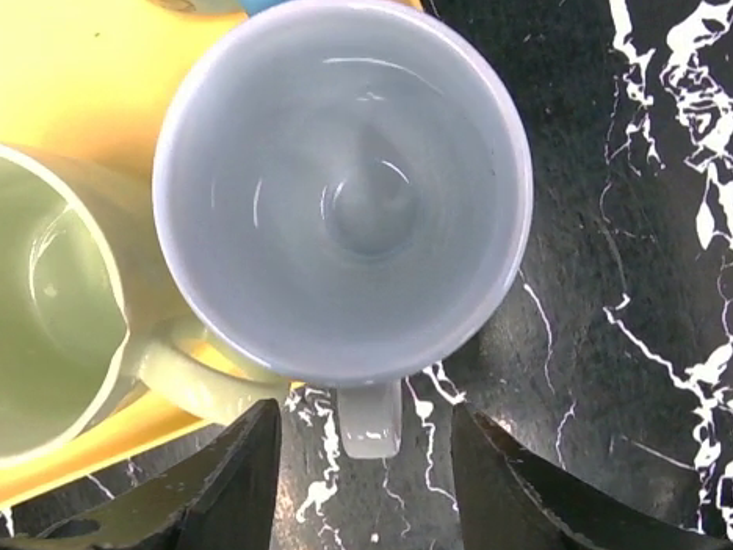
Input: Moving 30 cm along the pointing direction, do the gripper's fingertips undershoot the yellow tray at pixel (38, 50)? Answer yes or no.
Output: no
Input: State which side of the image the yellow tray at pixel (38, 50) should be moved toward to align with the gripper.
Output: right
